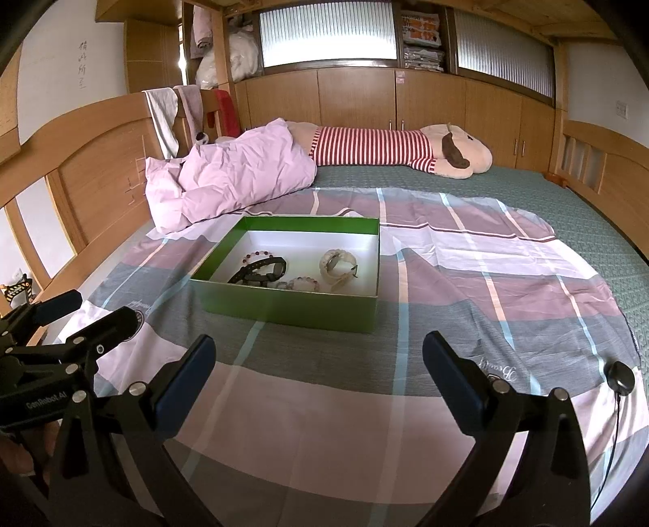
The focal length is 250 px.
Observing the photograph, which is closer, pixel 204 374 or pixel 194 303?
pixel 204 374

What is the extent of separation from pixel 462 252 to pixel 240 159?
658 mm

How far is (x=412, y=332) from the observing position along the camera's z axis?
32.1cm

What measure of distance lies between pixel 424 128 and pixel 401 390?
1.105 meters

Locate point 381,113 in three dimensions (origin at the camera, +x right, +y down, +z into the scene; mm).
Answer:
(302, -745, 1051)

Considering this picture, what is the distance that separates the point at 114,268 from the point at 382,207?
0.749 metres

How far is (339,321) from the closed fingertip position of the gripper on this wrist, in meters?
0.197

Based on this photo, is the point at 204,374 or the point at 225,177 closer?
the point at 204,374

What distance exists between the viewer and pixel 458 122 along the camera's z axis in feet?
3.257

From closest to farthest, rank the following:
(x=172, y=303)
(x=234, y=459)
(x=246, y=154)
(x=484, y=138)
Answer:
(x=234, y=459), (x=172, y=303), (x=246, y=154), (x=484, y=138)

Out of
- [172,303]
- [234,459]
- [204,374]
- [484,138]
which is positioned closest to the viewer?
[204,374]

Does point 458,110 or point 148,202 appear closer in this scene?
point 148,202

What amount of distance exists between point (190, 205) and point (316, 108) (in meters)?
0.853

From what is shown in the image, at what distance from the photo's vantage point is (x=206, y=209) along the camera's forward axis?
2.062 ft

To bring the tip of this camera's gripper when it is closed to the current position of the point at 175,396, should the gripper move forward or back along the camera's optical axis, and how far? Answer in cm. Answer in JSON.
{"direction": "back", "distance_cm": 6.2}

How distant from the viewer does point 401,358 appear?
11.43 inches

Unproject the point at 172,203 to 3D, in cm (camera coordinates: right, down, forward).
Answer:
(-41.0, -16.7, 59.0)

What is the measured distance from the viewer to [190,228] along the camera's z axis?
63.0cm

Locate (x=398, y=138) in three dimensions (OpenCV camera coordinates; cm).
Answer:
(33.2, -53.4, 93.3)

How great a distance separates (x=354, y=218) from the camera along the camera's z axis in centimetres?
45.1

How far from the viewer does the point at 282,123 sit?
0.789 m

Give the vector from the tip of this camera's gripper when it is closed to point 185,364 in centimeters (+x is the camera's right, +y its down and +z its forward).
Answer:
(-5.2, 0.1, -5.1)

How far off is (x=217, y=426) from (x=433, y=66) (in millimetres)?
1734

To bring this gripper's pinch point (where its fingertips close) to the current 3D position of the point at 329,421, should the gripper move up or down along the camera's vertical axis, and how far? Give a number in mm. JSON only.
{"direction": "down", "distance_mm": 135}

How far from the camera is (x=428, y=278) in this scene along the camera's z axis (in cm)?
38.7

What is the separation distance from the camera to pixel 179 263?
47.5 centimetres

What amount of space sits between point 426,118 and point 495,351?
3.859 feet
